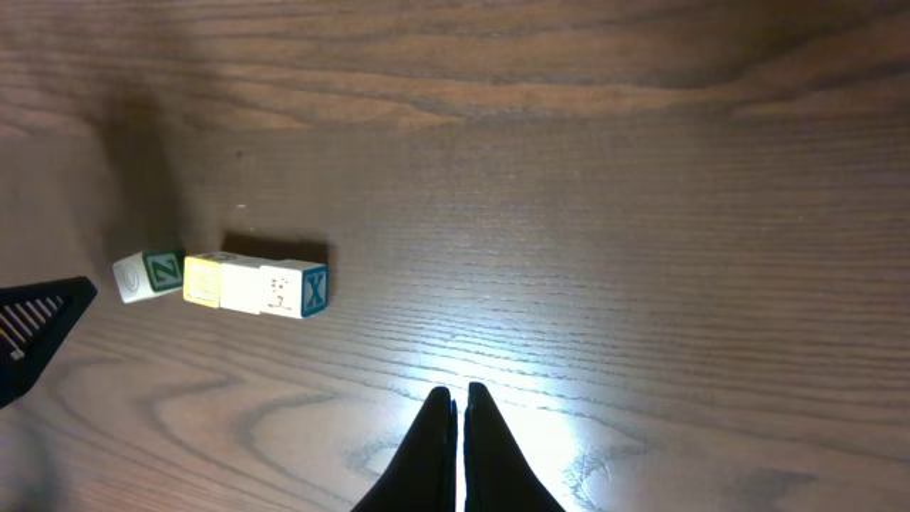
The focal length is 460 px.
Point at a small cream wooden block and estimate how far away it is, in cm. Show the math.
Position in the image: (295, 279)
Opposite edges: (265, 289), (327, 289)
Span in pixels = 327 - 265 = 62 px
Real span: about 3.8 cm
Depth = focal length * real span / span in pixels = 460 * 3.8 / 62 = 28.2 cm
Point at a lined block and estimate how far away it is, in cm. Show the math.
Position in the image: (150, 270)
Opposite edges: (145, 252), (156, 296)
Span in pixels = sqrt((156 - 145)^2 + (296 - 252)^2) = 45 px
Real span: about 3.2 cm
Depth = focal length * real span / span in pixels = 460 * 3.2 / 45 = 32.7 cm
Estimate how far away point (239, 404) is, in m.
0.341
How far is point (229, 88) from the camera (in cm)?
31.3
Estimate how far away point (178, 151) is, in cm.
33.2
